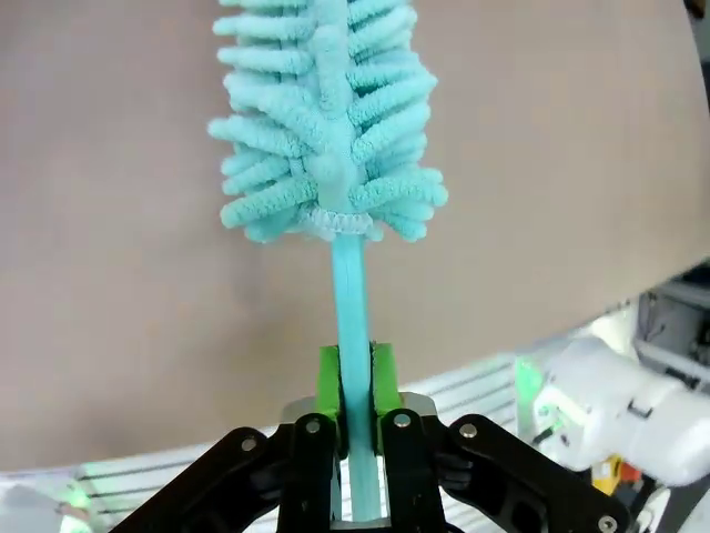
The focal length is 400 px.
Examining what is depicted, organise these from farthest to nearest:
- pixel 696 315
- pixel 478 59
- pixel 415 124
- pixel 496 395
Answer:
pixel 696 315 → pixel 496 395 → pixel 478 59 → pixel 415 124

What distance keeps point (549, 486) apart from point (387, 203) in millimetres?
88

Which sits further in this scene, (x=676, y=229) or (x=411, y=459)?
(x=676, y=229)

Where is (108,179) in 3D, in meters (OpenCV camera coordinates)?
(-0.157, -0.059, 0.217)

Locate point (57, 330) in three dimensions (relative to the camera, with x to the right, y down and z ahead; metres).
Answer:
(-0.207, 0.040, 0.223)

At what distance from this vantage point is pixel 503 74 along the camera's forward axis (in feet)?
0.88

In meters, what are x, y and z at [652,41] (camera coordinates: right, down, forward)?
(0.328, -0.255, 0.304)

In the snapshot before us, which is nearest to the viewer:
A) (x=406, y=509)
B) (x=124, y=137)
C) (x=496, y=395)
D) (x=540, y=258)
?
(x=406, y=509)

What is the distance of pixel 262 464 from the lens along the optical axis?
0.10 metres

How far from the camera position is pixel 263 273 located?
0.835 ft

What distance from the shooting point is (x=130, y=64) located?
0.20m

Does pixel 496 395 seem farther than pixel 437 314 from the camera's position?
Yes

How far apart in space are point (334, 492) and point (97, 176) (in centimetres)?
23.4

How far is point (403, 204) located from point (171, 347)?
202 mm

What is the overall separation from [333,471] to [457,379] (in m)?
0.42

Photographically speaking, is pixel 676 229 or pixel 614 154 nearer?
pixel 614 154

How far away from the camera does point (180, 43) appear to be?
0.691ft

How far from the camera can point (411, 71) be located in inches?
4.05

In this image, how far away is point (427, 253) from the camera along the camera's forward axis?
281mm

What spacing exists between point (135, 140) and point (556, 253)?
32.7 centimetres

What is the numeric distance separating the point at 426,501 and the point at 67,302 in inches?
10.10

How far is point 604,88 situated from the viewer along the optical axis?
0.970 feet

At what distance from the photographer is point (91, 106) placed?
0.20 m
